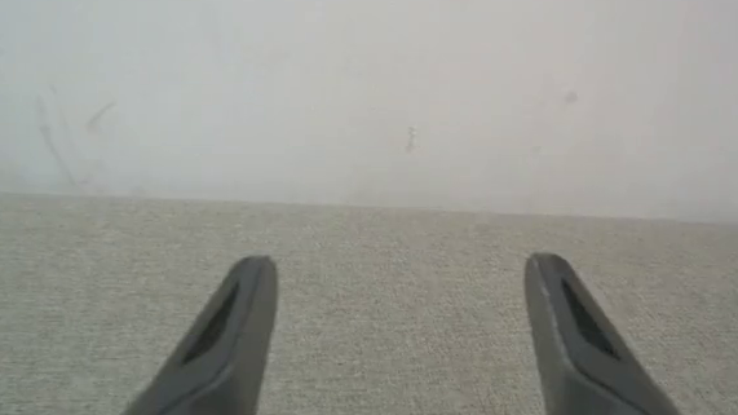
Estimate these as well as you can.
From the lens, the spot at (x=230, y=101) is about 19 inches away.
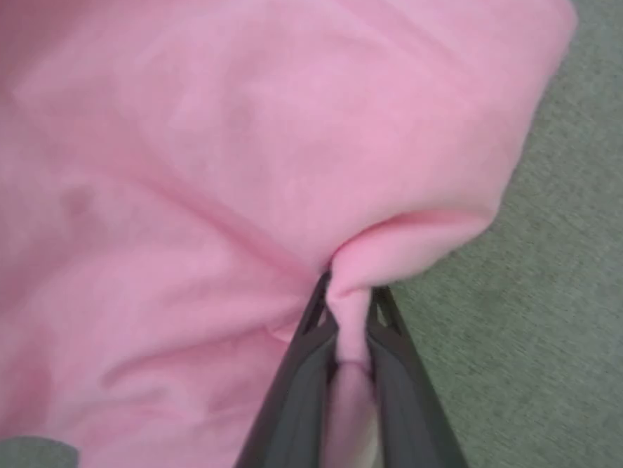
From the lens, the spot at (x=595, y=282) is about 5 inches away.
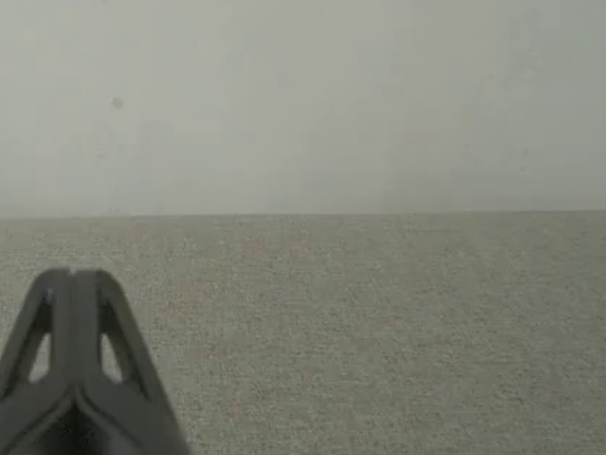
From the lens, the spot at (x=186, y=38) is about 21 inches away.
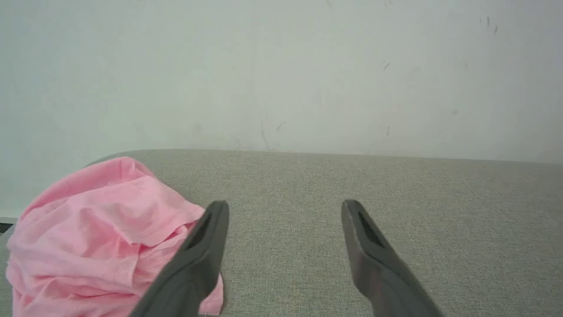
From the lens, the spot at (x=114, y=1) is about 21 inches away.
